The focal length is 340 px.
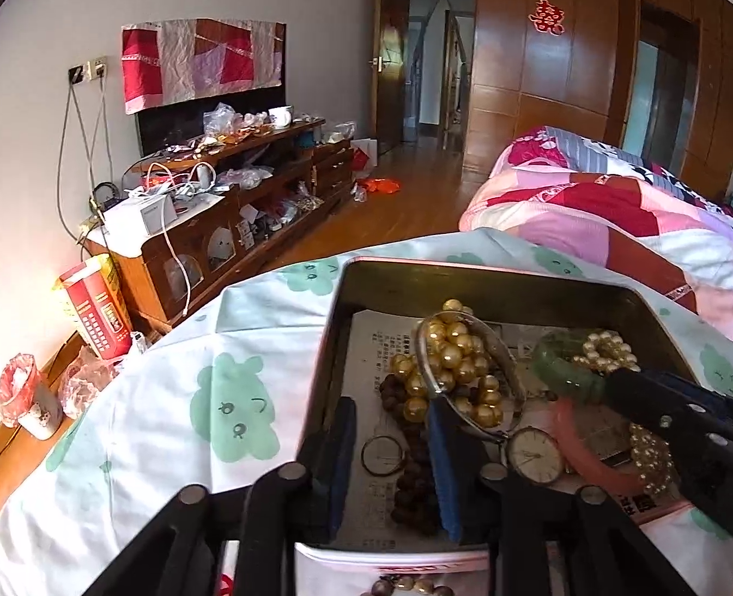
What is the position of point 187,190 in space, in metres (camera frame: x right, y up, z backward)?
(-0.607, 0.370, -0.978)

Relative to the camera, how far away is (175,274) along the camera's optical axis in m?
0.940

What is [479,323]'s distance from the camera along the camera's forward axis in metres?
0.166

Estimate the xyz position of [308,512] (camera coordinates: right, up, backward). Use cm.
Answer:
(-1.4, -4.7, -6.3)

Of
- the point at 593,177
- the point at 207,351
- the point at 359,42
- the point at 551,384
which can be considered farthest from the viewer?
the point at 359,42

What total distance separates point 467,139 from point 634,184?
94.86 inches

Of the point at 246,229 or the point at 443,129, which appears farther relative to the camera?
the point at 443,129

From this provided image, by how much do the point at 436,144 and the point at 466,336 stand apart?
399.1 centimetres

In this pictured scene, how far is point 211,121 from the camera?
109.4 cm

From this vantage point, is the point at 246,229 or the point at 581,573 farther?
the point at 246,229

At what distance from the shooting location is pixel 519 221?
1.747ft

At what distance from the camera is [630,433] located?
0.120 m

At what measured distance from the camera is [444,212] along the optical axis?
1.955 m

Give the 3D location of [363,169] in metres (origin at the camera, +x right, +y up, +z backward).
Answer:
(-0.031, 1.003, -2.477)

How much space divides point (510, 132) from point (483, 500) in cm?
302.4

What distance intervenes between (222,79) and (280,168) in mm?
513

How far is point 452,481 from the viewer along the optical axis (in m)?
0.070

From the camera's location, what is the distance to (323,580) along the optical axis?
0.311ft

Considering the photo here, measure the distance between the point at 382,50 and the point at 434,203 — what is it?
1729mm

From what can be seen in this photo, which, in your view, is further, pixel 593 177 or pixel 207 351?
pixel 593 177

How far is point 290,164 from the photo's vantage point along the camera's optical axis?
56.39 inches

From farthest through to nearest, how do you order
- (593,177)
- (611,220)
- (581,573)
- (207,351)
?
(593,177) > (611,220) > (207,351) > (581,573)
